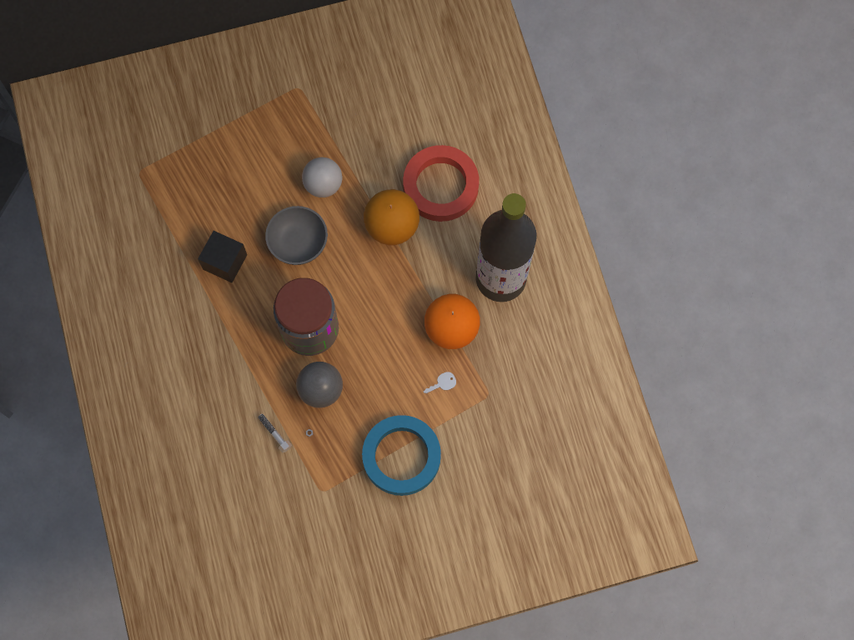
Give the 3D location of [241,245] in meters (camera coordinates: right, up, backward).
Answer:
(-0.271, 0.109, -1.982)

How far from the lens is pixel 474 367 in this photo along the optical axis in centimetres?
198.2

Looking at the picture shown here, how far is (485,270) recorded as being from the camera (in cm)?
190.9

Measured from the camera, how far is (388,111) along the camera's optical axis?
2098 mm

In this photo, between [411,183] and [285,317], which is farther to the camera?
[411,183]

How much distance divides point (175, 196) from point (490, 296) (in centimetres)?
50.3

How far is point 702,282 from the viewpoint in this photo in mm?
2974

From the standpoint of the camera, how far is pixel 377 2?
2.152 metres

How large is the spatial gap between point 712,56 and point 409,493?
163.2 centimetres

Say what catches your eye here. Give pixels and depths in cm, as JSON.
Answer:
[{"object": "ball", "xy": [322, 177], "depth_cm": 200.3}]

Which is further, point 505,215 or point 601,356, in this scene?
point 601,356

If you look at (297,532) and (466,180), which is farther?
(466,180)

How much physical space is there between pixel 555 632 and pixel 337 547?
988mm

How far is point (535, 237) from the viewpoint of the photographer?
1.837 meters

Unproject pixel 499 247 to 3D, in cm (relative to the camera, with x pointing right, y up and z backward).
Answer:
(9.7, 9.7, -181.8)

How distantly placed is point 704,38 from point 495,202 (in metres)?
1.300

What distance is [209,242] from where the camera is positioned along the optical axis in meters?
1.984

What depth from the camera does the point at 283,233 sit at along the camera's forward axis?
2035 millimetres
